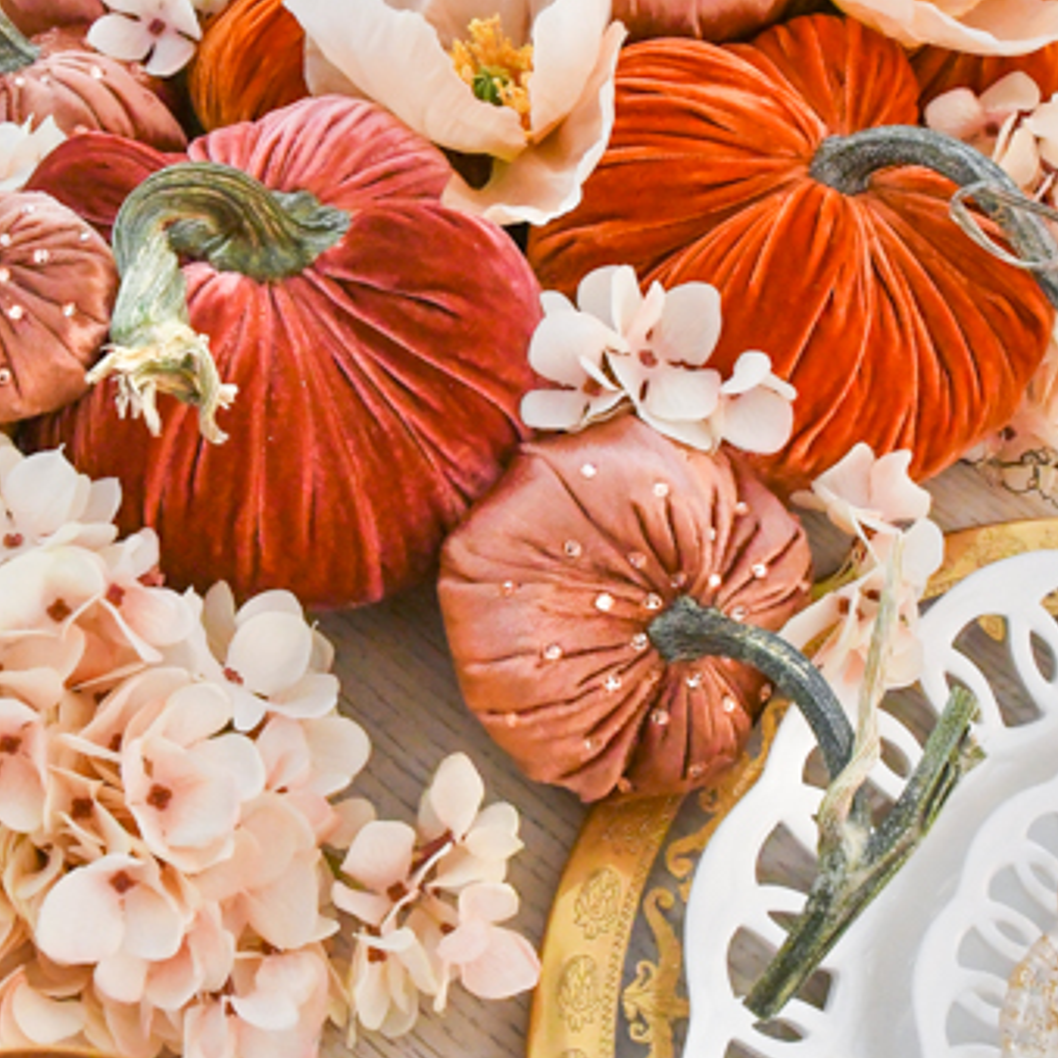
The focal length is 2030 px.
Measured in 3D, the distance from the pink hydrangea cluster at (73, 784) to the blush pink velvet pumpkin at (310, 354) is 110 millimetres.
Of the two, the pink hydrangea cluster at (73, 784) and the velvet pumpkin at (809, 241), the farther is the velvet pumpkin.
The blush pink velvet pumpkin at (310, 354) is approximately 120 millimetres in width.
